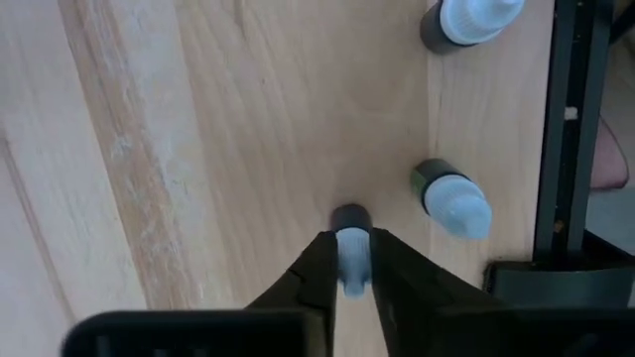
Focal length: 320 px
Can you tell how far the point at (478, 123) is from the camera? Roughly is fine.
12 cm
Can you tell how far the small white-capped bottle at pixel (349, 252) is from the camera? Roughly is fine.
10 cm
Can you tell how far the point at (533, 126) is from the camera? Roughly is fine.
12 cm
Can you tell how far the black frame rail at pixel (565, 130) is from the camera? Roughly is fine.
12 cm
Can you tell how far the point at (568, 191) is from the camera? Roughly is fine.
13 cm
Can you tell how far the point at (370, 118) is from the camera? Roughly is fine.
12 cm
